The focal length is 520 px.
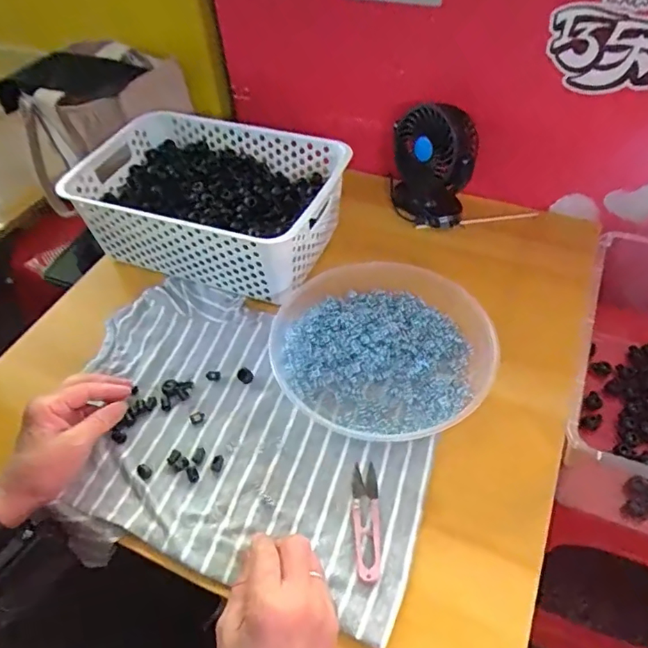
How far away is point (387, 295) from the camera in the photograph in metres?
0.606

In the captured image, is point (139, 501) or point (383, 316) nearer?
point (139, 501)

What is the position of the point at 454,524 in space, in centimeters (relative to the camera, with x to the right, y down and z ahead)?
(11.3, 17.4, 44.9)

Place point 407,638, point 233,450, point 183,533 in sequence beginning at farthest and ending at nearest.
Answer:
point 233,450
point 183,533
point 407,638

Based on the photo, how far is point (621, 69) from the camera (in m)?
0.561

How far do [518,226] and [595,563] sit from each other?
1.889 ft

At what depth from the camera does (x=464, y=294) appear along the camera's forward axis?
22.86 inches

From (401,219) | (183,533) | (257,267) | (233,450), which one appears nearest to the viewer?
(183,533)

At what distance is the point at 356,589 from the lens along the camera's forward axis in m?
0.416

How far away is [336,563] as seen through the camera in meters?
0.432

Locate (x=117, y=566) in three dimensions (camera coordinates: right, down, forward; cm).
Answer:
(-19.8, 23.3, 49.7)

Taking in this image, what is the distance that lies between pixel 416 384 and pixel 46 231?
25.46 inches

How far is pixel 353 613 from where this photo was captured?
403mm

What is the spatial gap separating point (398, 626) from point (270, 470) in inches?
6.60

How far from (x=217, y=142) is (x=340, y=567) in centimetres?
55.3

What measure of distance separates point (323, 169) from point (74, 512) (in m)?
0.483

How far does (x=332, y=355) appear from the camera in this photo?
1.817 ft

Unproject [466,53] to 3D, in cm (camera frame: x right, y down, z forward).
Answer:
(20.1, -38.1, 72.9)

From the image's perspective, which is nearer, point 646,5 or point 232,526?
point 232,526

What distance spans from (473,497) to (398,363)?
150mm

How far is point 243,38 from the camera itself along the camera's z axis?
2.649 ft

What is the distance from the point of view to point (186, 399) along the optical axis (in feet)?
1.777
